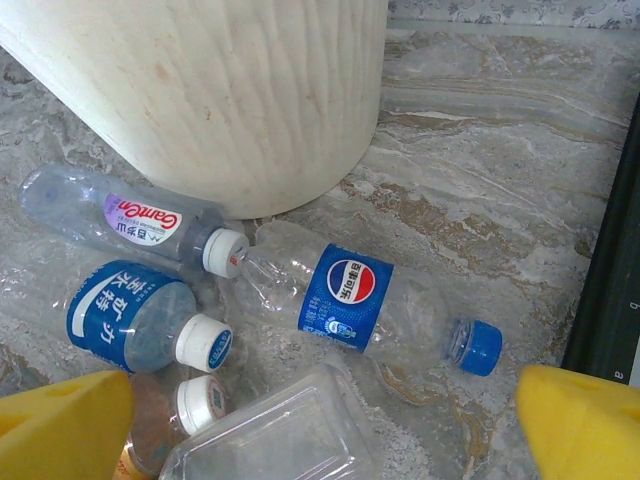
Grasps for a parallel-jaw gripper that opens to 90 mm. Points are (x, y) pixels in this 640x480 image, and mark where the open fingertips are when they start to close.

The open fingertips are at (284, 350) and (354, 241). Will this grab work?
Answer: Yes

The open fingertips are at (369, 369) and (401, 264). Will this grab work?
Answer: Yes

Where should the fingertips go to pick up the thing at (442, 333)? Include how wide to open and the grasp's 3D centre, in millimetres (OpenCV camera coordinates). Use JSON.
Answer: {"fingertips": [[307, 352], [356, 244]], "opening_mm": 74, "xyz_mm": [7, 34, 238]}

